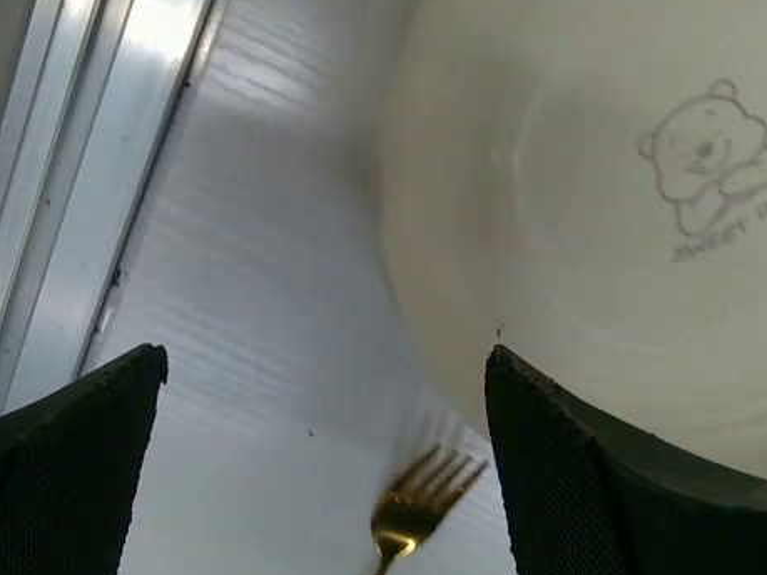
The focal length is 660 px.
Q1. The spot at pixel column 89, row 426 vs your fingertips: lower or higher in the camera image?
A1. In the camera image, the spot at pixel column 89, row 426 appears lower than the fingertips.

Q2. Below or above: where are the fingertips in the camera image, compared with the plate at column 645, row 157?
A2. In the camera image, the fingertips are below the plate at column 645, row 157.

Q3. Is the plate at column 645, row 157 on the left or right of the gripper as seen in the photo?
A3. Right for the plate at column 645, row 157.

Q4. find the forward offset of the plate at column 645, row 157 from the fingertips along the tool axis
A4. The plate at column 645, row 157: 0.062 metres.

